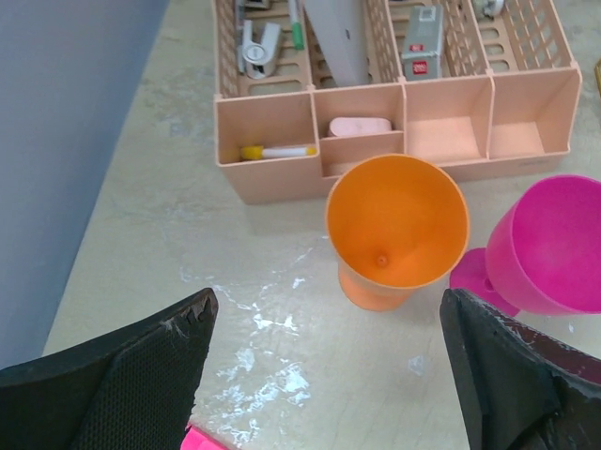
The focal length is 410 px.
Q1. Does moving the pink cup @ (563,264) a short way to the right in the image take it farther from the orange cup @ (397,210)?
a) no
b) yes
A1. b

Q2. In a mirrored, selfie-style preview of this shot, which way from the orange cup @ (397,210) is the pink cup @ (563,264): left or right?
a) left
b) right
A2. a

